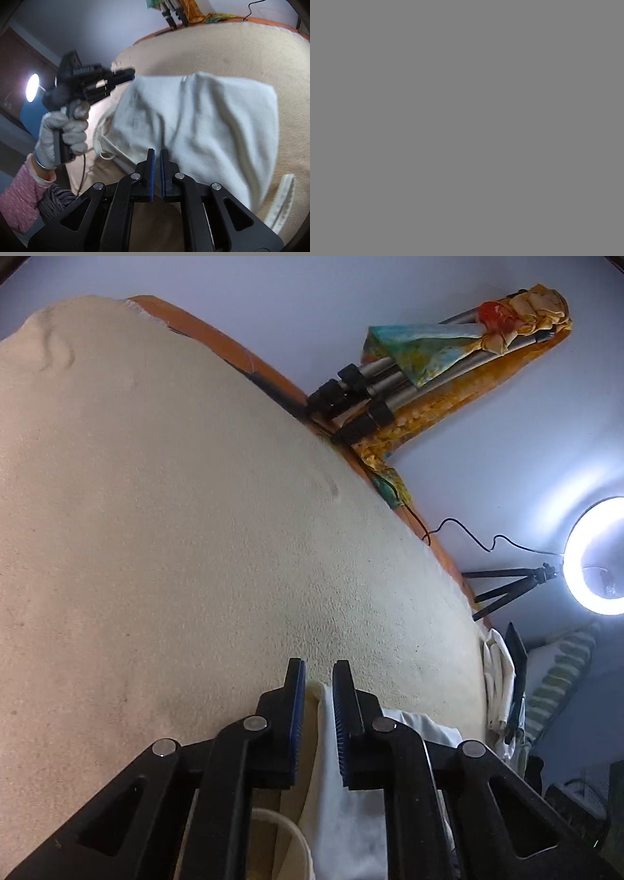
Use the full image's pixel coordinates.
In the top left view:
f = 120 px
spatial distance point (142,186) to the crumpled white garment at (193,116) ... 8.8 centimeters
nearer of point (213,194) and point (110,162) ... point (213,194)
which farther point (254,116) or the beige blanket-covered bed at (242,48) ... the beige blanket-covered bed at (242,48)
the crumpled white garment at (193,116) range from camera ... 12.5 centimeters
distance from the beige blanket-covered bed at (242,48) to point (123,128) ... 23.9 centimeters
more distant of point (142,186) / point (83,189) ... point (83,189)
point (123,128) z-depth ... 17.6 centimeters
